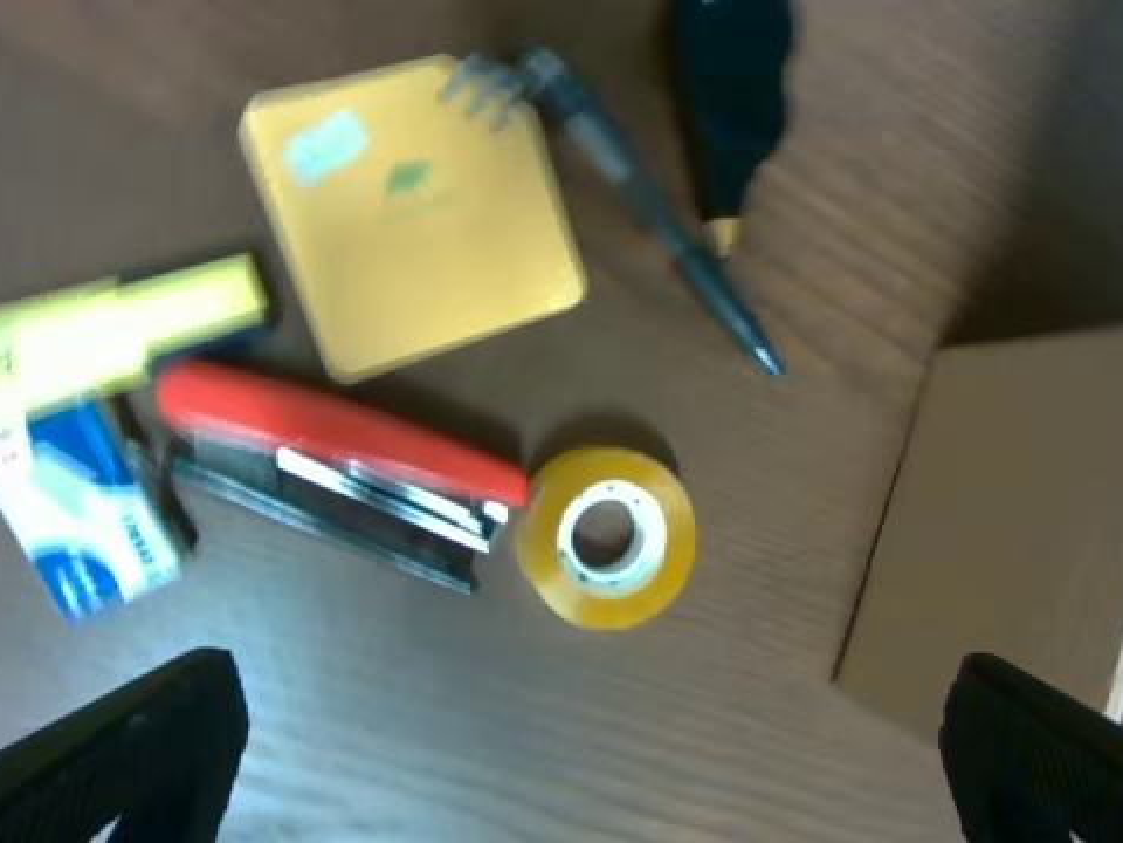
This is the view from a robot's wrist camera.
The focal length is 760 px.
- Tell me the width of the tape roll @ <611, 595> in the real world.
- That'd be about 57 mm.
- Give an estimate of the overall length of the red-and-black stapler @ <288, 448>.
- 96 mm.
- Tell me the width of the red-and-black stapler @ <288, 448> in the real world.
- Approximately 38 mm.
